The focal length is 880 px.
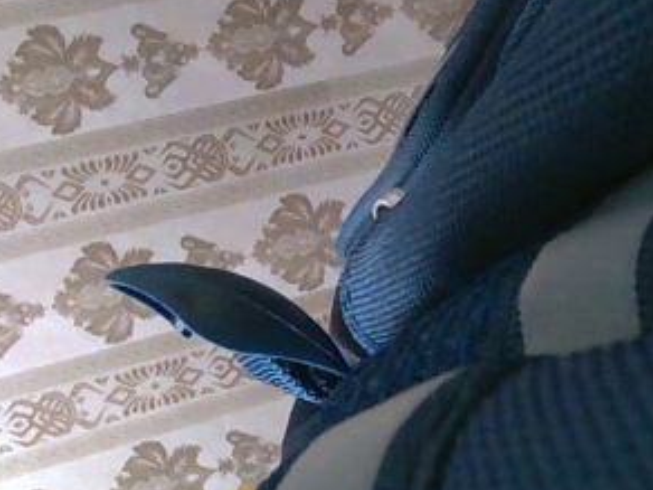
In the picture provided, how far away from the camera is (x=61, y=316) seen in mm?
567

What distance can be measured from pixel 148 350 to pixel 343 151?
187 millimetres

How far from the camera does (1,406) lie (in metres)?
0.567

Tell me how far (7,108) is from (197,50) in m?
0.125

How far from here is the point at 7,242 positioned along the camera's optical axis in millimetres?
550

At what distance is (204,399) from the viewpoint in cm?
60.4

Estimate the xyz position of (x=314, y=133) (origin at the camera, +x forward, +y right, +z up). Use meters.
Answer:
(0.591, -0.008, 0.076)

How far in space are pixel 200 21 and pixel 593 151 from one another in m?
0.521

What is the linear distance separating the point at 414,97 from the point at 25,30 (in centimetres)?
26.0

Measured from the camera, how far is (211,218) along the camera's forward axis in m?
0.582

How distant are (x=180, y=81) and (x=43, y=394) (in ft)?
0.731

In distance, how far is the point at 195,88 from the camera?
0.564m

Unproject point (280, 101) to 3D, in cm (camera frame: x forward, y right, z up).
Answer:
(58.1, -3.1, 9.6)

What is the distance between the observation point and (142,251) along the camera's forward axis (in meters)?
0.573

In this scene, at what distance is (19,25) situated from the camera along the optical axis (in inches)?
20.77

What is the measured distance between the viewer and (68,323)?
57.0 centimetres

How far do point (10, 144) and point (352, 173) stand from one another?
0.738 ft

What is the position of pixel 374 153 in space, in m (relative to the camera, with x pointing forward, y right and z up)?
(0.605, 0.033, 0.064)
